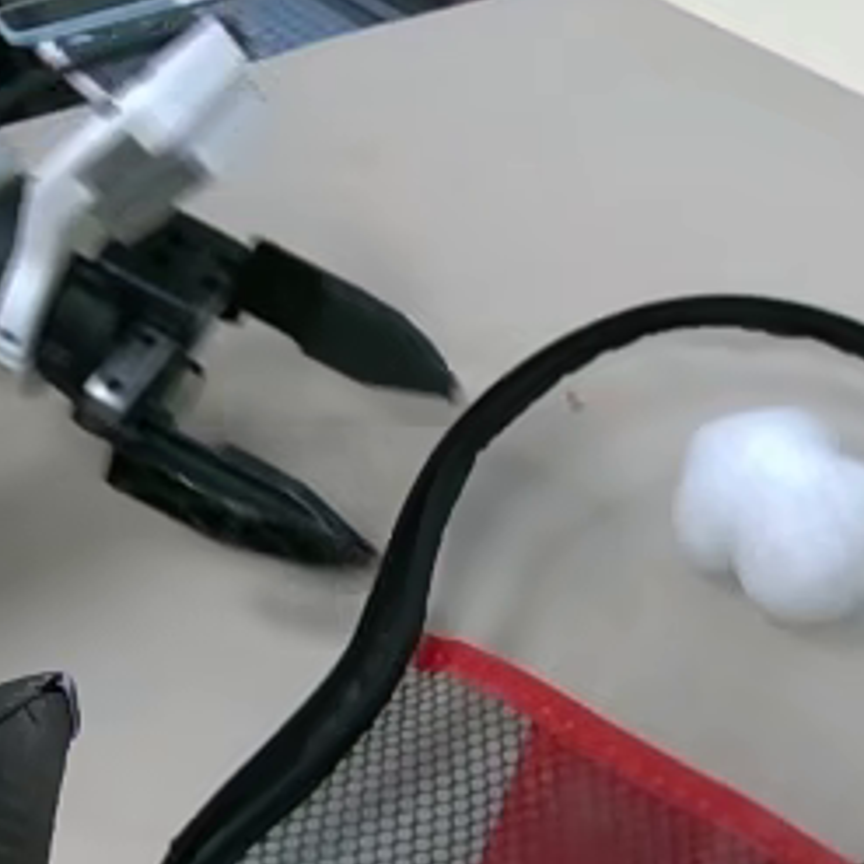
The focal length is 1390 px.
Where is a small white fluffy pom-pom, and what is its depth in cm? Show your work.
Location: (792, 515)
Edge pixels: (742, 588), (837, 449)
Apparent size = sqrt((837 - 742)^2 + (588 - 449)^2) = 168 px
Real size ≈ 4.4 cm
Distance = focal length * real size / apparent size = 1390 * 4.4 / 168 = 36.4 cm
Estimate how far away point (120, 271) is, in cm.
35.2
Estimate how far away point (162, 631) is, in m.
0.38
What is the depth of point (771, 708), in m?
0.34
